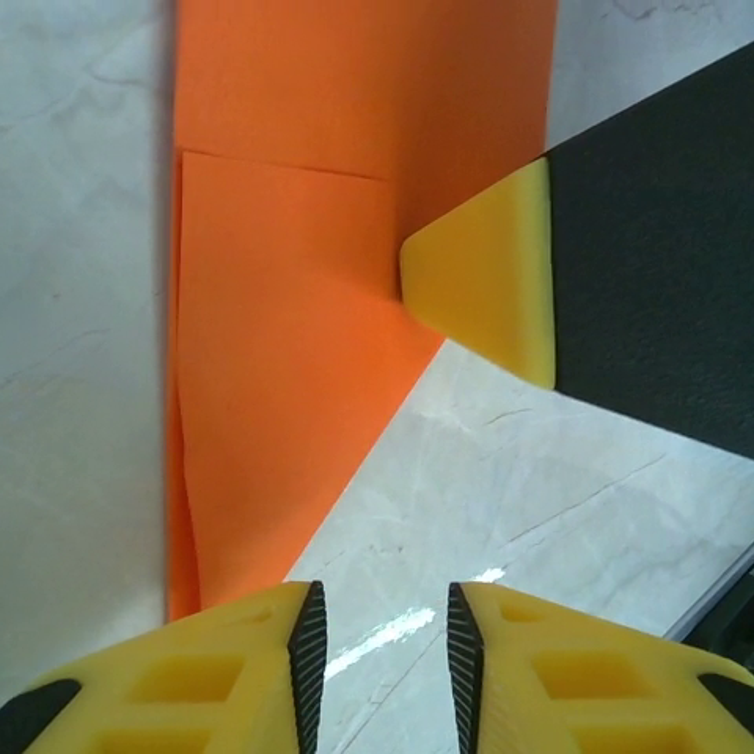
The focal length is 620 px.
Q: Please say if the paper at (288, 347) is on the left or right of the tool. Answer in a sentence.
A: With respect to the fingers, the paper at (288, 347) is located on the left.
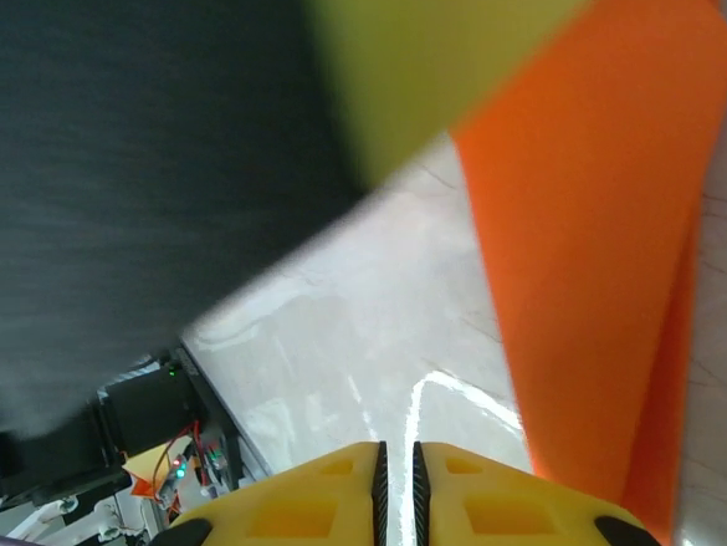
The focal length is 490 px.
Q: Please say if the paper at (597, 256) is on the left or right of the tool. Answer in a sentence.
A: With respect to the fingers, the paper at (597, 256) is located on the right.
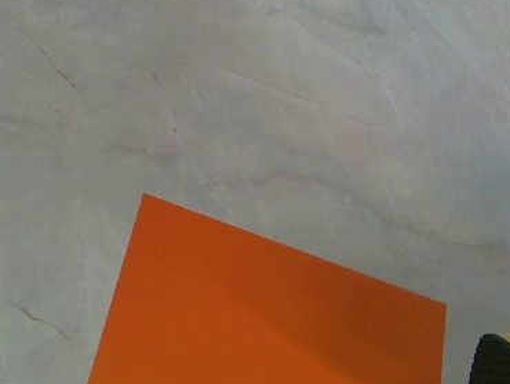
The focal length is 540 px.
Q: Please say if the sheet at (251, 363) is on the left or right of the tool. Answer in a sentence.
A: With respect to the fingers, the sheet at (251, 363) is located on the right.
